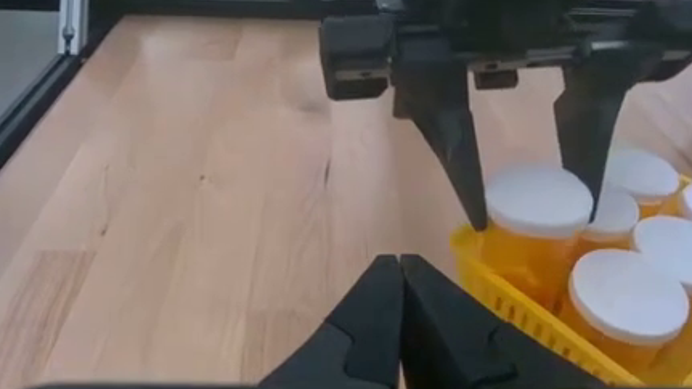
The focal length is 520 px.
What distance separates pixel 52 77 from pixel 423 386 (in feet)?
1.614

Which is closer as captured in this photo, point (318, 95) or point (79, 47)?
point (318, 95)

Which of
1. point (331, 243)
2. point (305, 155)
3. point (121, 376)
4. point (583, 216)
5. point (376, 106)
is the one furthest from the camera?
point (376, 106)

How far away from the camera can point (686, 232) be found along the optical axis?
9.82 inches

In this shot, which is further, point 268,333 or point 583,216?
point 268,333

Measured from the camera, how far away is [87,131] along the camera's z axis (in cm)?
41.3

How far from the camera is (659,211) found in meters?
0.280

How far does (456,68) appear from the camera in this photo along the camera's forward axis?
0.235 metres

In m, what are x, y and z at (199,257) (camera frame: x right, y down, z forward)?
(-0.088, 0.038, 0.314)

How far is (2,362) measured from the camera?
0.254 meters

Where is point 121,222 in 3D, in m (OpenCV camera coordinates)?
(-0.145, 0.018, 0.334)

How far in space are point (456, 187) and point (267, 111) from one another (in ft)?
0.802

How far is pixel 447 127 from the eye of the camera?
0.790 feet

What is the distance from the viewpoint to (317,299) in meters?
0.294

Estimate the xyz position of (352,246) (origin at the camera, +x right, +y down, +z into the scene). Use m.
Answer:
(0.004, 0.033, 0.327)

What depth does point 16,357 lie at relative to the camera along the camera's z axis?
0.256m

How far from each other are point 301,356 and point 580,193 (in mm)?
206

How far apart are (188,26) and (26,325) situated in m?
0.401

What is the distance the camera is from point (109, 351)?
26.2 cm

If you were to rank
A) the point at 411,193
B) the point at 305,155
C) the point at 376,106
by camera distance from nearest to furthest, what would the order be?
the point at 411,193, the point at 305,155, the point at 376,106

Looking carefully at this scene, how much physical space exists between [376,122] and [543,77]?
0.198 metres

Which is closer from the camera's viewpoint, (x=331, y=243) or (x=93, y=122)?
(x=331, y=243)

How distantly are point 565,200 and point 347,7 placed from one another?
43.8cm
